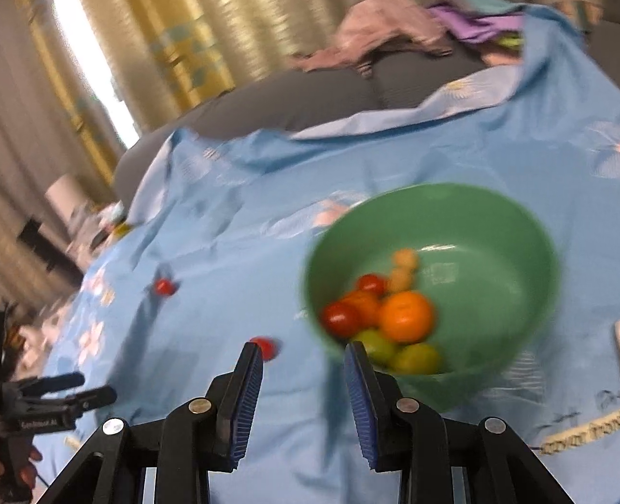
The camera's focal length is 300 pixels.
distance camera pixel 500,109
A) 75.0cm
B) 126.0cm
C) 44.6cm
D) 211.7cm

C

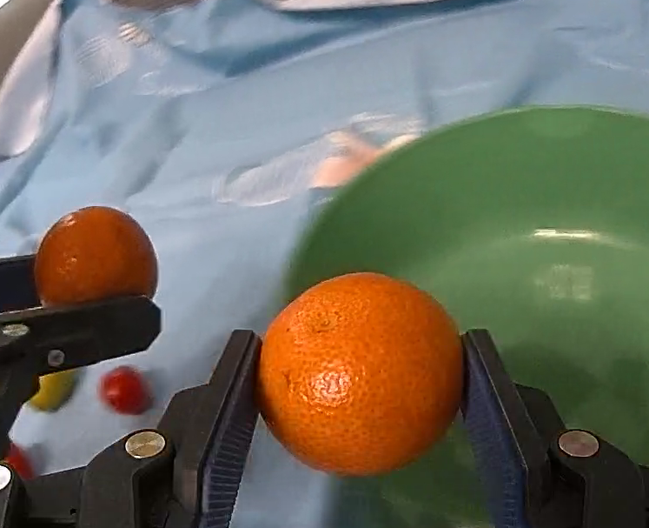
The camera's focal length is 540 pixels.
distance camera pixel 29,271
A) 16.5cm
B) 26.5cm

A

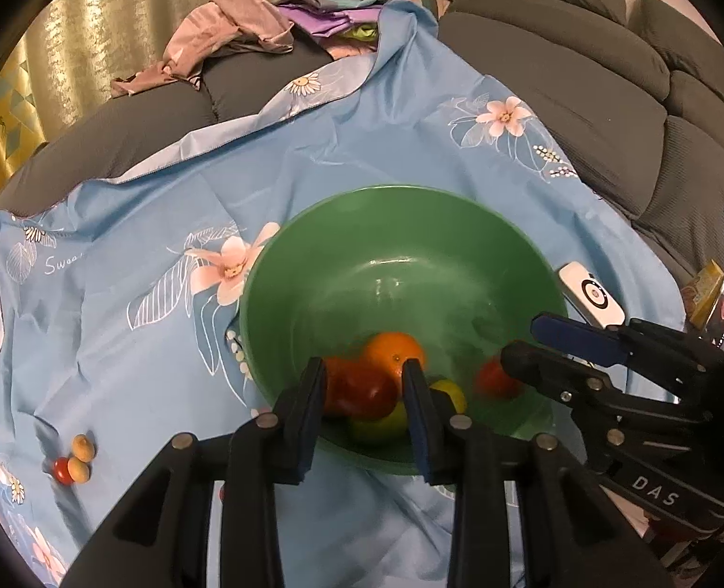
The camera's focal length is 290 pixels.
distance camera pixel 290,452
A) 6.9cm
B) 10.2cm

A

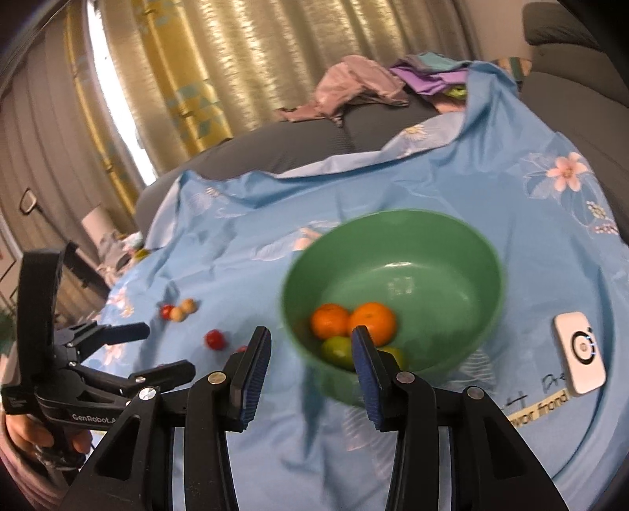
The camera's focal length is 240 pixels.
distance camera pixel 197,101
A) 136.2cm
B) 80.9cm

B

